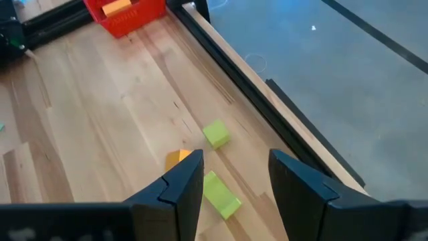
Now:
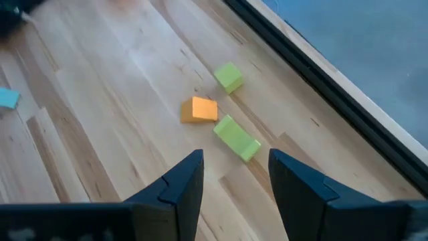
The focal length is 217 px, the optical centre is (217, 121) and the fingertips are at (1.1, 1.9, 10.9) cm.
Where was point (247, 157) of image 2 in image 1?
[227, 215]
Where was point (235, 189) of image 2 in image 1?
out of view
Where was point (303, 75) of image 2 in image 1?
[284, 139]
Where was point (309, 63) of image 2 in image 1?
[290, 129]
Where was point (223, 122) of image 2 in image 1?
[207, 178]
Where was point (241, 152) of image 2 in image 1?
[221, 209]
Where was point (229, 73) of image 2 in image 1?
[217, 130]
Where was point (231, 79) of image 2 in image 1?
[218, 136]
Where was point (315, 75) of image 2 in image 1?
[295, 140]
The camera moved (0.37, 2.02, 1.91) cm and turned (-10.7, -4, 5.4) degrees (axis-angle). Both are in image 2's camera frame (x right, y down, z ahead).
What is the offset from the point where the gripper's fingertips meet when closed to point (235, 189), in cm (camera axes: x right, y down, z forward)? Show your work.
Match in image 1: out of view, so can't triangulate
Depth ≈ 29.6 cm
Right of the camera = (x − centre x) × depth / focal length = (235 − 217) × 29.6 / 217 = 2.5 cm
Down from the camera = (y − centre y) × depth / focal length = (189 − 121) × 29.6 / 217 = 9.3 cm
From the fingertips = (right, down, depth) − fingertips = (2.5, 9.3, 29.6) − (1.1, 1.9, 10.9) = (1.4, 7.4, 18.7) cm
Between the fingers? no
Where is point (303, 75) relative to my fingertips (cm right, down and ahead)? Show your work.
Match in image 1: (284, 139)
Lens distortion: small
Without the rotation = (284, 139) rotated by (10.7, 4, -5.4) degrees = (301, 91)
Shift in y = 91 − 75 = 16 px
Pixels from centre = 91 − 121 = -30 px
Depth = (focal length × move down − pixels from centre × move ahead) / shift = (217 × 2.02 − (-30) × 1.91) / 16 = (438.34 − (-57.3)) / 16 = 495.64 / 16 = 31.0 cm
Right of the camera = (x − centre x) × depth / focal length = (303 − 217) × 31.0 / 217 = 12.3 cm
Down from the camera = (y − centre y) × depth / focal length = (75 − 121) × 31.0 / 217 = -6.6 cm
From the fingertips = (right, down, depth) − fingertips = (12.3, -6.6, 31.0) − (1.1, 1.9, 10.9) = (11.2, -8.5, 20.1) cm
Between the fingers? no
